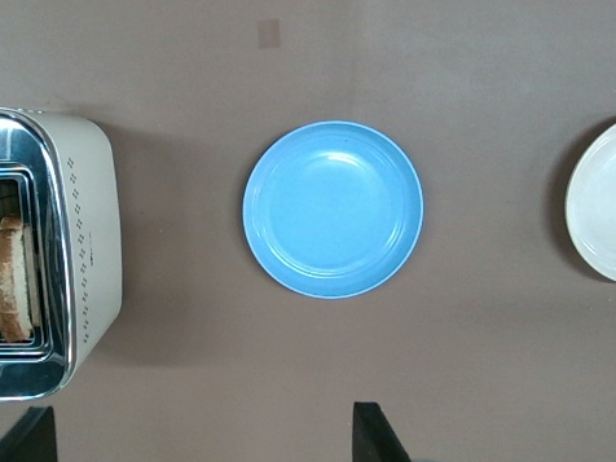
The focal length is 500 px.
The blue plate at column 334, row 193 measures 20.0 centimetres across.
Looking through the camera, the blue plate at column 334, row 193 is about 57.0 centimetres away.
